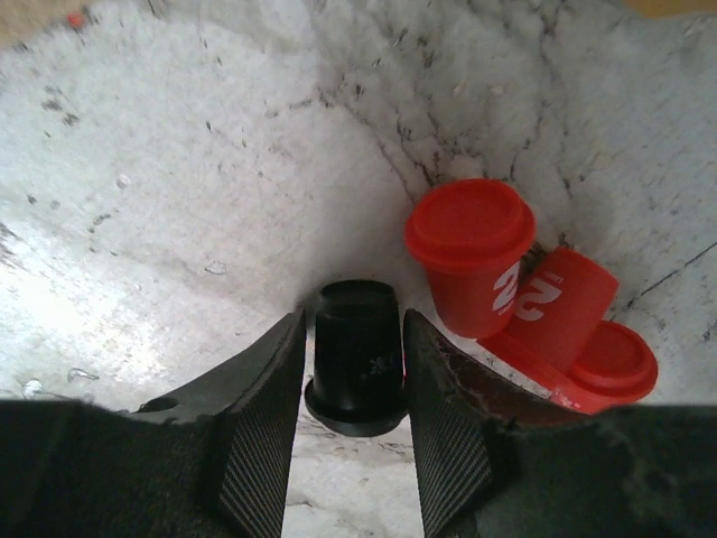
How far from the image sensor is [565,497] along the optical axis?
1.62 inches

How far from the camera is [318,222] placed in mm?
137

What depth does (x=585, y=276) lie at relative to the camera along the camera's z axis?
0.141 metres

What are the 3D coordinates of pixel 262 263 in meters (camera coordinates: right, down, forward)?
(-0.031, -0.002, 0.140)

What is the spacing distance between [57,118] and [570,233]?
0.531ft

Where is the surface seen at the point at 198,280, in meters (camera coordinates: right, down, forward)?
(-0.051, 0.003, 0.138)

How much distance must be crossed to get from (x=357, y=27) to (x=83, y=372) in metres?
0.137

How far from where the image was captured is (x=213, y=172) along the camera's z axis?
124 millimetres

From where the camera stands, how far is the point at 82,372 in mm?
145

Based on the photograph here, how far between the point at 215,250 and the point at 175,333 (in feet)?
0.110

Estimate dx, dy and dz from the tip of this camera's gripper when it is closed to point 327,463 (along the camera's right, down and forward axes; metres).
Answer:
(-0.009, 0.064, 0.038)

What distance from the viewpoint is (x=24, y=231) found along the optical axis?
121mm

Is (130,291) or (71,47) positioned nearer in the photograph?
(71,47)

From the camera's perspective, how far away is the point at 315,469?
0.187 m

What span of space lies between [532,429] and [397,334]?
92 mm

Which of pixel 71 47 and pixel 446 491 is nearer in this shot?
pixel 446 491

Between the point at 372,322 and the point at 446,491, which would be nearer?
the point at 446,491

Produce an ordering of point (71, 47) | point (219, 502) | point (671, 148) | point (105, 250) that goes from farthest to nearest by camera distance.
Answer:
point (671, 148)
point (105, 250)
point (71, 47)
point (219, 502)

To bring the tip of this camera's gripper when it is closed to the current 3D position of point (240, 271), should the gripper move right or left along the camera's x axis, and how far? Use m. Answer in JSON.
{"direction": "left", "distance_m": 0.033}

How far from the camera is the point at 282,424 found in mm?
103

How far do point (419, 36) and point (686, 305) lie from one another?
161 mm

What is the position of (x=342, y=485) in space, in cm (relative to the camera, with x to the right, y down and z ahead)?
(-0.8, 9.6, 19.6)

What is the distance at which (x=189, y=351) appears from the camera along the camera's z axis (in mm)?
149

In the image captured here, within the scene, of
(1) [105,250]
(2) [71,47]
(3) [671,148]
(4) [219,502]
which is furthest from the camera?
(3) [671,148]

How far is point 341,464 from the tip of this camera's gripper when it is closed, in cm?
7.7

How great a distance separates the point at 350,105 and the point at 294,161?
2.2 centimetres

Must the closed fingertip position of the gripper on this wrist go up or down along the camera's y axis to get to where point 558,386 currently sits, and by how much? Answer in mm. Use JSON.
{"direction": "down", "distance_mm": 20}
